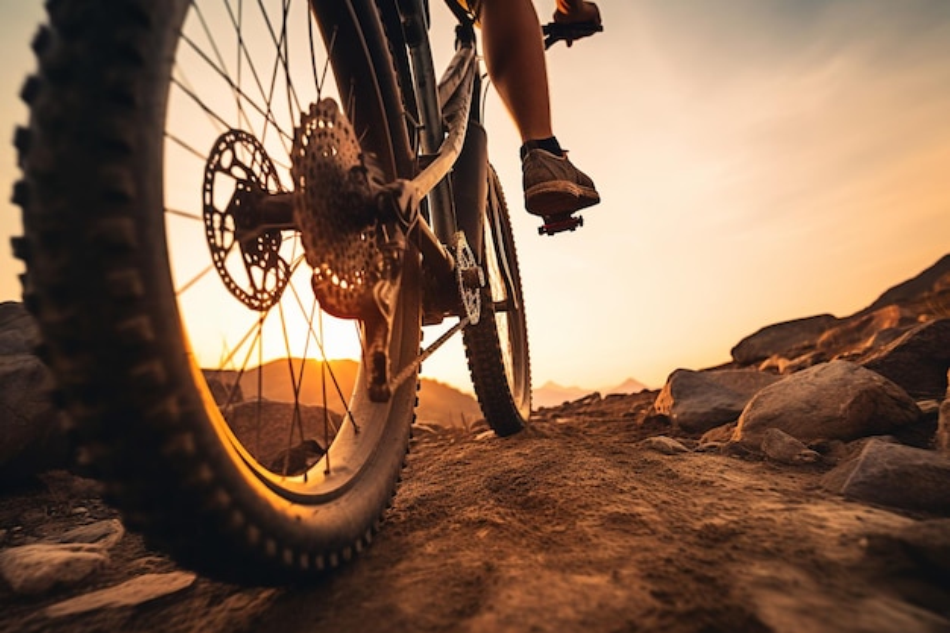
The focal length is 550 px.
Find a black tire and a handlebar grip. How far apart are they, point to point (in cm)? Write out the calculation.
Black tire: at (500, 327), depth ≈ 136.4 cm
Handlebar grip: at (569, 32), depth ≈ 134.8 cm
Difference across the image ≈ 73.9 cm
Depth difference = 136.4 − 134.8 = 1.6 cm
Straight-line distance = √(difference across the image² + depth difference²) = √(73.9² + 1.6²) = 73.9 cm
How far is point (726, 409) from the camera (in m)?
1.24
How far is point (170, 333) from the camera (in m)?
0.47
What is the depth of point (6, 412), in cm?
117.3
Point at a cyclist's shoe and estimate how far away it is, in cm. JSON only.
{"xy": [556, 185], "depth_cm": 114.3}
